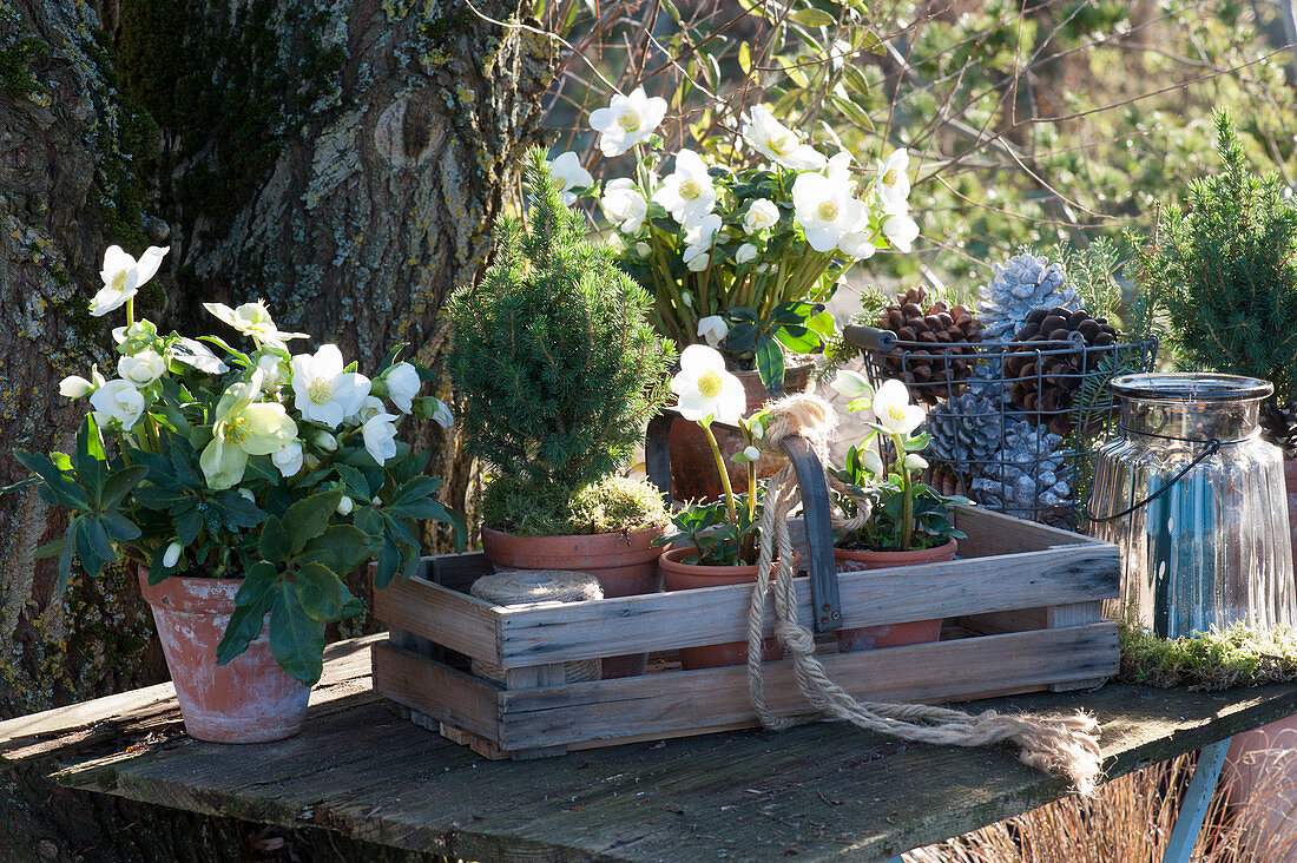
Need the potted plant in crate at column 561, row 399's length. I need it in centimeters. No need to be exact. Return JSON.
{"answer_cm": 35}
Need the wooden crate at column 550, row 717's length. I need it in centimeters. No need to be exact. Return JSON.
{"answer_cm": 49}
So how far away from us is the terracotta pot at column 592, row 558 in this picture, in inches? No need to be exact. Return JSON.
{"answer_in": 46}
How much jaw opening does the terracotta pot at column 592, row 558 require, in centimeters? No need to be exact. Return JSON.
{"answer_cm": 12}
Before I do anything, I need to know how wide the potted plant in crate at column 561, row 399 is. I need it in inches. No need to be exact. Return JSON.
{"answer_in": 5}
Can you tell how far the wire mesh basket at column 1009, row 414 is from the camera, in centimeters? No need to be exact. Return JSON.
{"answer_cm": 136}
